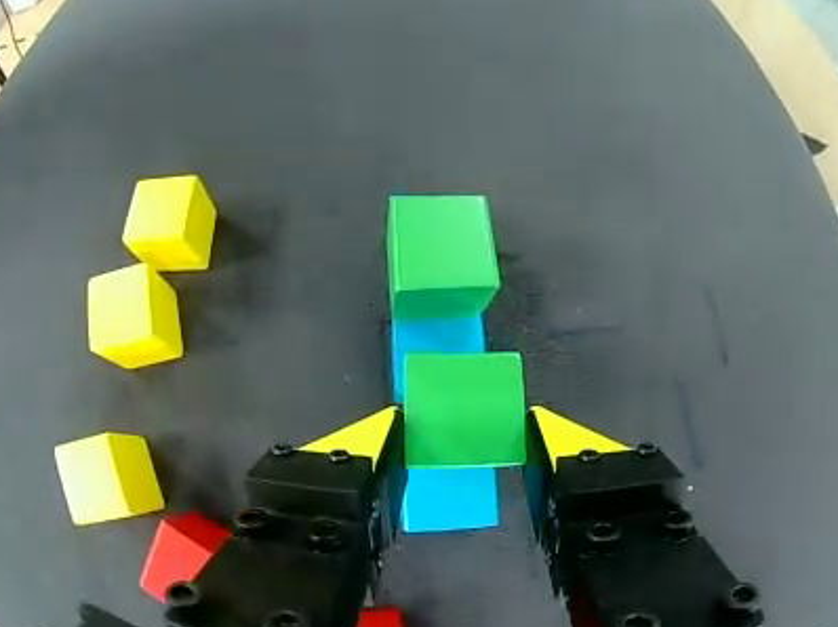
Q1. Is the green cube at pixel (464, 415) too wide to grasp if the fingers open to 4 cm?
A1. no

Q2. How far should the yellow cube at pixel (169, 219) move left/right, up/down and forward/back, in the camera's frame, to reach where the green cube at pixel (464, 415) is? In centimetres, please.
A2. right: 11.6 cm / down: 5.1 cm / back: 4.0 cm

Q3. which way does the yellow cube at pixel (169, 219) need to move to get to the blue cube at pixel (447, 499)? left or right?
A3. right

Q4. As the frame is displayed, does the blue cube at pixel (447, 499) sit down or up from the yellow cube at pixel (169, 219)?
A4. down

